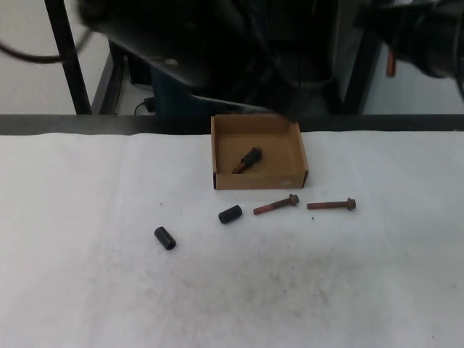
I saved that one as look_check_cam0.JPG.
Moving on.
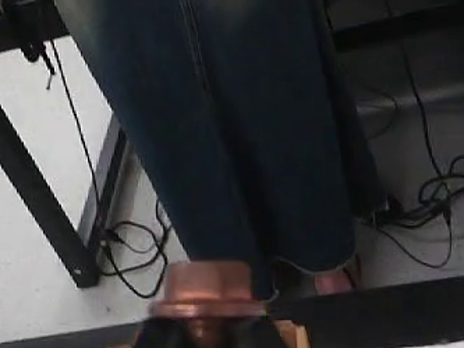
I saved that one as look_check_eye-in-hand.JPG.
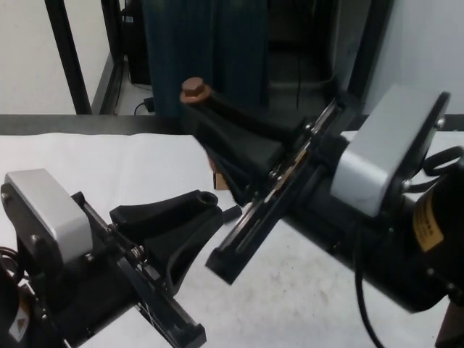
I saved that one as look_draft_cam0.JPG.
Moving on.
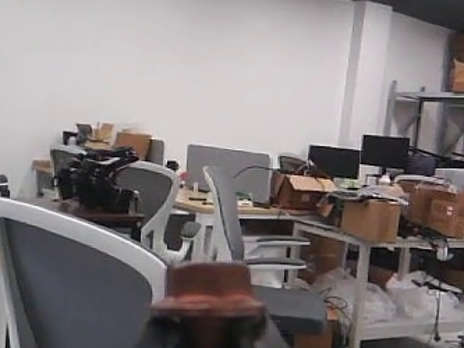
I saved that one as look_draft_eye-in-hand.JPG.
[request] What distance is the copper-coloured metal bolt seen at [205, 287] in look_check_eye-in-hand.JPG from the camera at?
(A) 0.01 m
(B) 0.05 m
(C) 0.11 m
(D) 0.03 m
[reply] (C)
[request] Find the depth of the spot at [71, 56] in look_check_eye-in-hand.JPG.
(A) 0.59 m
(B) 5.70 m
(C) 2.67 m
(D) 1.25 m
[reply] (C)
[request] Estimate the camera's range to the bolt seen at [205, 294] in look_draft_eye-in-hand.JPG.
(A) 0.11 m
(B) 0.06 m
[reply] (A)
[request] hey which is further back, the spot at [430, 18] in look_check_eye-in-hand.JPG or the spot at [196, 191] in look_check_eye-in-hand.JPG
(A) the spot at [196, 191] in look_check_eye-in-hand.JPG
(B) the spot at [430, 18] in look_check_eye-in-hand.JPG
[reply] (B)
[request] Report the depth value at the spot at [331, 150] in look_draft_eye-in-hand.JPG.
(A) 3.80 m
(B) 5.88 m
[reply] (B)
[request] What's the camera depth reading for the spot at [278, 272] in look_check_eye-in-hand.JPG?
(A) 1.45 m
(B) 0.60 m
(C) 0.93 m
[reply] (A)
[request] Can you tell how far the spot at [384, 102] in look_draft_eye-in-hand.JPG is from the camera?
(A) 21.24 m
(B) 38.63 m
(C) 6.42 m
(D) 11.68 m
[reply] (C)
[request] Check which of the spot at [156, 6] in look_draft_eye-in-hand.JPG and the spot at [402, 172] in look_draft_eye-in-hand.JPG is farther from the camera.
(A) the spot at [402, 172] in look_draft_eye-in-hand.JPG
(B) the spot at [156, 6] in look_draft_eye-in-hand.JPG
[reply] (A)
